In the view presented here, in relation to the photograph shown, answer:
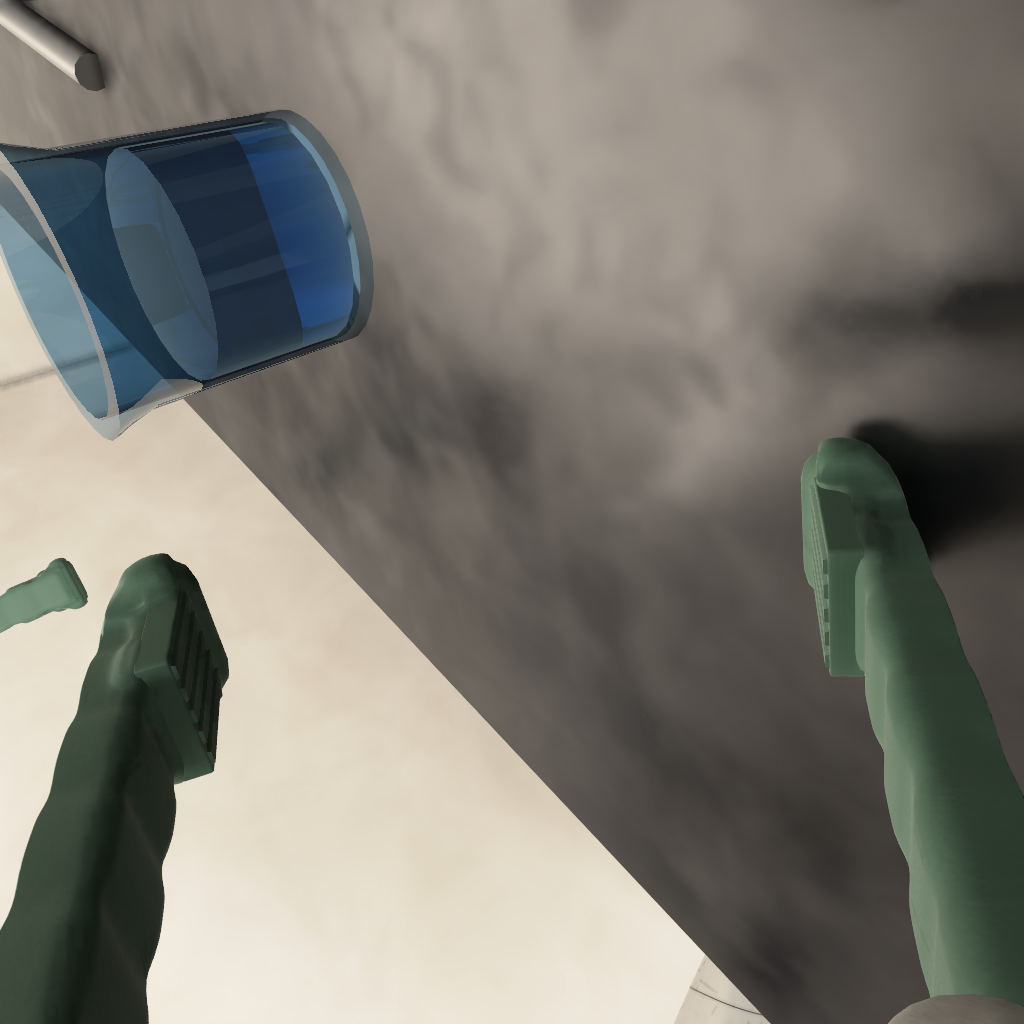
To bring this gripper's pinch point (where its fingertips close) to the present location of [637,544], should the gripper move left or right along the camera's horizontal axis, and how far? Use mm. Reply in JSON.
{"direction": "right", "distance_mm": 37}

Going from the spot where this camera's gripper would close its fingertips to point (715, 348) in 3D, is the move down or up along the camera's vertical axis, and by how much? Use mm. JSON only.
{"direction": "up", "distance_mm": 47}

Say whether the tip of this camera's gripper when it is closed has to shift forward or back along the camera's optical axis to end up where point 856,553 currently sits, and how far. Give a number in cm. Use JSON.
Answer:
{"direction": "back", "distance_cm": 4.4}

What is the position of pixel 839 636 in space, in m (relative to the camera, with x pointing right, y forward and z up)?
(0.055, 0.139, -0.021)

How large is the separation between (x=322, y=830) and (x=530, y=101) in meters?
1.992

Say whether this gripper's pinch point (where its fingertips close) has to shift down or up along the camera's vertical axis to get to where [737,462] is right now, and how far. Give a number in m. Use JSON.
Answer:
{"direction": "up", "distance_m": 0.022}

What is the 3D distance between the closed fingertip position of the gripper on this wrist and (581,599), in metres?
0.090

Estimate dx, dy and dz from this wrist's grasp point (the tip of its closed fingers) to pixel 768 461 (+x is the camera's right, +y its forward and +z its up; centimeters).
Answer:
(5.9, 0.6, 2.2)

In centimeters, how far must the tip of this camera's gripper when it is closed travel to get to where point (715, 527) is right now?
5.9

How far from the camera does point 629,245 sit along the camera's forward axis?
0.187 meters

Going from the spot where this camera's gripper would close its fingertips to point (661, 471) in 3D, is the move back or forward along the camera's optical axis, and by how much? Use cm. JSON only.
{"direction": "forward", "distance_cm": 3.3}

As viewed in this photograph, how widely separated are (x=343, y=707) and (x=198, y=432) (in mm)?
1282

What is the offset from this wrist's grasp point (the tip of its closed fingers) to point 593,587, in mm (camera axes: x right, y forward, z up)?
(27, 77, -12)

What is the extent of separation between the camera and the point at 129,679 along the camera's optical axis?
0.453ft

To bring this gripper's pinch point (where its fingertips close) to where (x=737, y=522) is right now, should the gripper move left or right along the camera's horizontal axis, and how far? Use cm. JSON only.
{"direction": "right", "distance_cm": 5.6}

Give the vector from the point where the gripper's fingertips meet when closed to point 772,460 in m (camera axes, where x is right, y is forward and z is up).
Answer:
(0.059, 0.005, 0.022)

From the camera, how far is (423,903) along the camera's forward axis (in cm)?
184.1

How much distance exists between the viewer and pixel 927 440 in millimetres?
152

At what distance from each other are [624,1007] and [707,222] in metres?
1.916

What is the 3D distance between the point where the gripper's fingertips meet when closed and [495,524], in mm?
106
